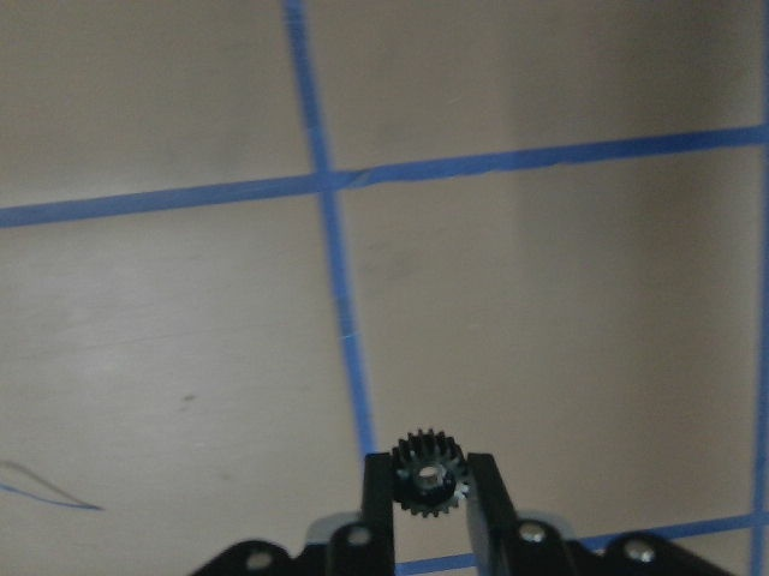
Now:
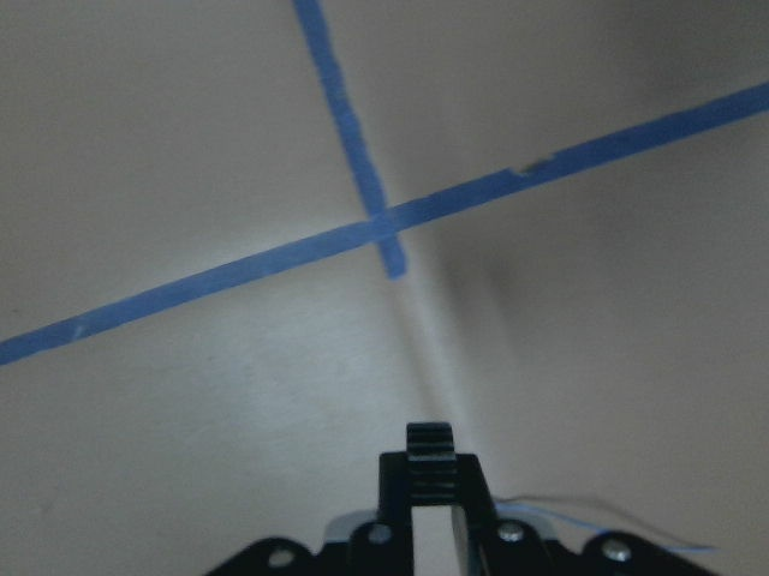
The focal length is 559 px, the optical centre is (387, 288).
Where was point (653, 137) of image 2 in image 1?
[64, 213]
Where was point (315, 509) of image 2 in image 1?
out of view
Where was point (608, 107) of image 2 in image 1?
[31, 184]
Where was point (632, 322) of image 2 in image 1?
[47, 343]
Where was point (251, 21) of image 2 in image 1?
out of view
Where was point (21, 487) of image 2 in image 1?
out of view
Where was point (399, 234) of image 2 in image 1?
out of view
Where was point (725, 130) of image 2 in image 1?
[118, 218]
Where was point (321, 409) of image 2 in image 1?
out of view
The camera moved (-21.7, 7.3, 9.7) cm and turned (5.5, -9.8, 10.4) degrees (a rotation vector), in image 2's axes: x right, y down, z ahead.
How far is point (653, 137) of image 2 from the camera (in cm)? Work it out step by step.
Match in image 1: (64, 213)
Lens distortion: small
With the camera's turn undone = (64, 213) rotated by (-5.5, 9.8, -10.4) degrees = (179, 317)
Shift in x = 179 - 653 = -474 px
Pixels from centre = 179 - 387 = -208 px
Depth = (focal length * move right - pixels from centre * move ahead) / shift = (559 * (-21.7) - (-208) * 9.7) / (-474) = (-12130.3 - (-2017.6)) / (-474) = -10112.7 / (-474) = 21.3 cm
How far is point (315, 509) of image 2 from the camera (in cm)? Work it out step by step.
Match in image 1: out of view, so can't triangulate
Depth ≈ 24.5 cm
